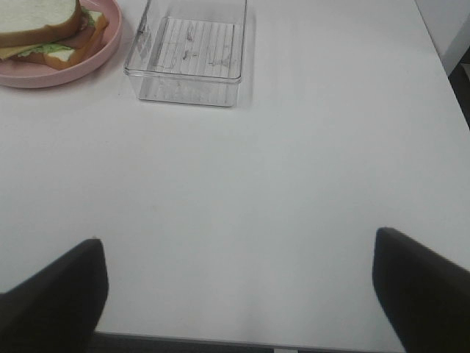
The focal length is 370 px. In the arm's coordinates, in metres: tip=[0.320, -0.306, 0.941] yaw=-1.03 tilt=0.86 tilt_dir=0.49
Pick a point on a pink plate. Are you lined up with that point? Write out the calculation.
Pink plate: at (23, 75)
Spot straight below the gripper: (214, 322)
Error right in the picture ≈ -0.235 m
Error up in the picture ≈ 0.280 m
Picture right, in the arm's axes = (cos(yaw), sin(yaw)) = (cos(-1.03), sin(-1.03)) = (0.515, -0.857)
Picture up, in the arm's axes = (-sin(yaw), cos(yaw)) = (0.857, 0.515)
Move = error right × picture right + error up × picture up = -0.235 × (0.515, -0.857) + 0.280 × (0.857, 0.515) = (0.119, 0.346) m
New position = tip + move = (0.320, -0.306) + (0.119, 0.346) = (0.439, 0.040) m
Length of the move = √(0.119² + 0.346²) = 0.366 m
Lined up (within 0.02 m)? 0.366 ≥ 0.02, so no
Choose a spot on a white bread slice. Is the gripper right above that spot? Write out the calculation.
White bread slice: at (28, 21)
Spot straight below the gripper: (214, 322)
Error right in the picture ≈ -0.227 m
Error up in the picture ≈ 0.327 m
Picture right, in the arm's axes = (cos(yaw), sin(yaw)) = (cos(-1.03), sin(-1.03)) = (0.515, -0.857)
Picture up, in the arm's axes = (-sin(yaw), cos(yaw)) = (0.857, 0.515)
Move = error right × picture right + error up × picture up = -0.227 × (0.515, -0.857) + 0.327 × (0.857, 0.515) = (0.163, 0.363) m
New position = tip + move = (0.320, -0.306) + (0.163, 0.363) = (0.483, 0.057) m
Length of the move = √(0.163² + 0.363²) = 0.398 m
Lined up (within 0.02 m)? 0.398 ≥ 0.02, so no
